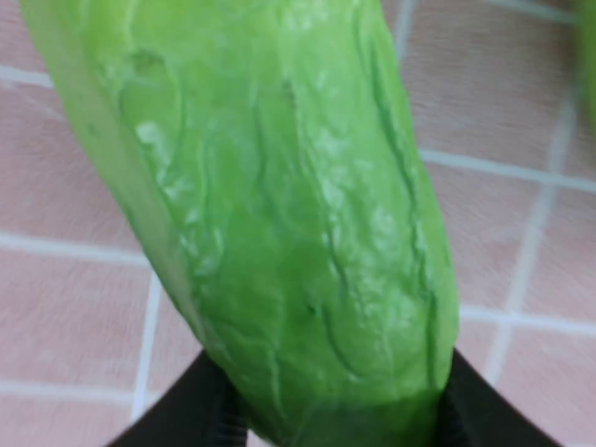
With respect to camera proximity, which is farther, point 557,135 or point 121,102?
point 557,135

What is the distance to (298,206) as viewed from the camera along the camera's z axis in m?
0.072

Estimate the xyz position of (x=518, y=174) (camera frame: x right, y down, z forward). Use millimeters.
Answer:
(55, -12, 139)

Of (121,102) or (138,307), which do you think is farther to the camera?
(138,307)

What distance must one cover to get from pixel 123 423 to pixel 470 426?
0.101 metres

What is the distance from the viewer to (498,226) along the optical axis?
142 mm

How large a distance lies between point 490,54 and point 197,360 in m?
0.096

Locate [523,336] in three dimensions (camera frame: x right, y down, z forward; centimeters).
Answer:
(6.1, 3.0, 14.9)

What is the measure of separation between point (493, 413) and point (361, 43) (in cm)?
5.6

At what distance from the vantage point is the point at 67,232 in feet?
0.442

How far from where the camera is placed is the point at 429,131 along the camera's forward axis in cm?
13.5

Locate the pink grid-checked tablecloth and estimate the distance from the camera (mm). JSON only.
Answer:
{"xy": [29, 297], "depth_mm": 138}

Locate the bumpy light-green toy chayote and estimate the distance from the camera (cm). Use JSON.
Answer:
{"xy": [290, 216], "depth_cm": 7.3}

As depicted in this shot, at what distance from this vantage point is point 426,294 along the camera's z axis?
0.079m

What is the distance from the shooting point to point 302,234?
73 millimetres

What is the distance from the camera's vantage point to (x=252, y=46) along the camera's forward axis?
6.8 centimetres

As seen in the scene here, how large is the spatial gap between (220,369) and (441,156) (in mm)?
76

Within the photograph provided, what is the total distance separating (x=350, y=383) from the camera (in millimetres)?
79
